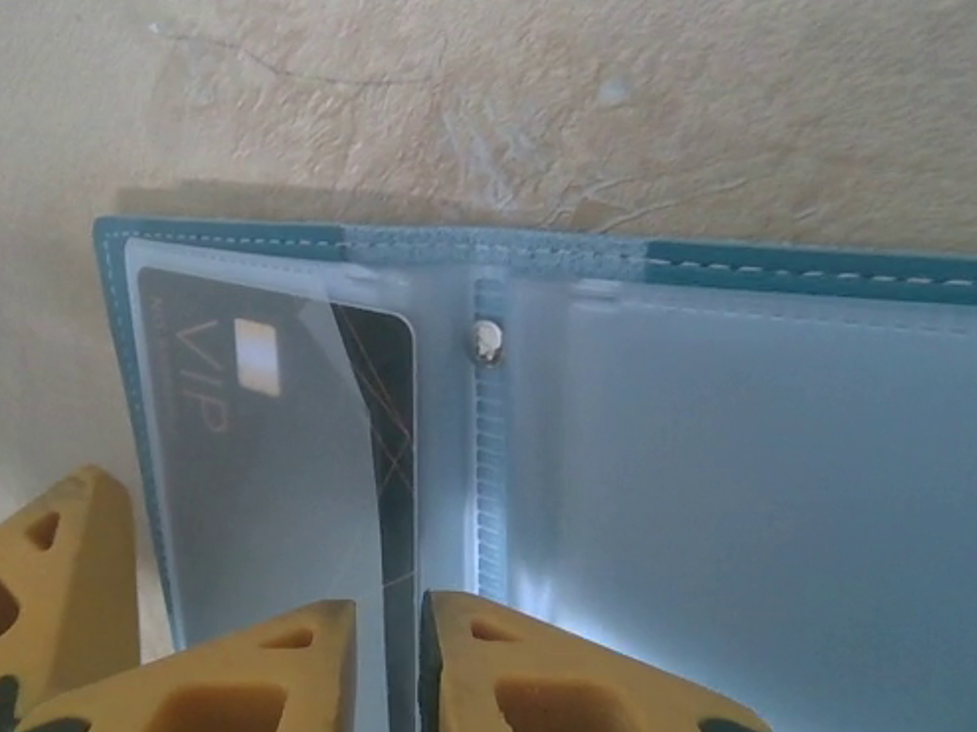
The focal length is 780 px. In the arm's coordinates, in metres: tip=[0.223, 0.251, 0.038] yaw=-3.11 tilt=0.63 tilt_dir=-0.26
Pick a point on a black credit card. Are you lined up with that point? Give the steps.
Black credit card: pixel (258, 454)
Going straight down, the gripper lands at: (494, 540)
Offset right in the picture ≈ -0.046 m
Offset up in the picture ≈ 0.003 m
Picture right, in the arm's axes = (cos(yaw), sin(yaw)) = (cos(-3.11), sin(-3.11)) = (-1.000, -0.032)
Picture up, in the arm's axes = (-sin(yaw), cos(yaw)) = (0.032, -1.000)
Move = offset right * picture right + offset up * picture up = -0.046 * (-1.000, -0.032) + 0.003 * (0.032, -1.000) = (0.046, -0.002) m
New position = tip + move = (0.223, 0.251) + (0.046, -0.002) = (0.269, 0.249) m
Length of the move = sqrt(0.046^2 + (-0.002)^2) = 0.046 m
Lined up (within 0.02 m)? 0.046 >= 0.02, so no
